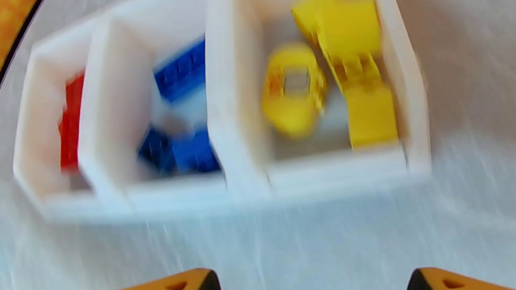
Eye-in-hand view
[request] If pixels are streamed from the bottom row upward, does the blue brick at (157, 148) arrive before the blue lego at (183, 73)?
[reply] Yes.
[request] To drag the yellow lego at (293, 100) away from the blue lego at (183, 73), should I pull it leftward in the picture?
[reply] No.
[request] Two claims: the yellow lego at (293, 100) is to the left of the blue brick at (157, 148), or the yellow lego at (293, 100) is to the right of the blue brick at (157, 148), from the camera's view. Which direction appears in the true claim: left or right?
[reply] Right.
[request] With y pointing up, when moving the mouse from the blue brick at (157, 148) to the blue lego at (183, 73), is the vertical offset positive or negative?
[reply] Positive.
